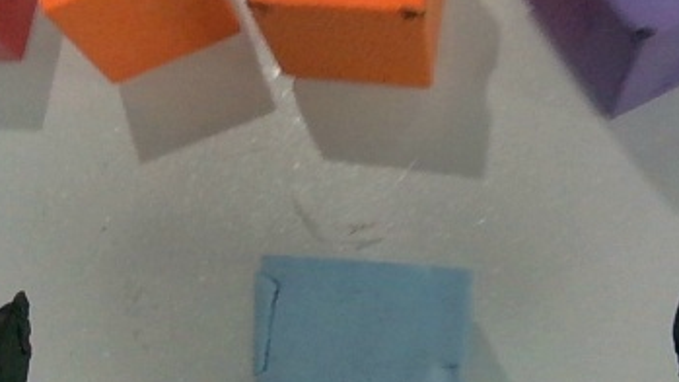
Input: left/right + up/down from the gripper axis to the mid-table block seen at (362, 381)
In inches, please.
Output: right by 0.8 inches / down by 3.5 inches
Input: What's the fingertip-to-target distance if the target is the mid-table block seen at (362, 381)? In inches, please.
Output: approx 4.5 inches
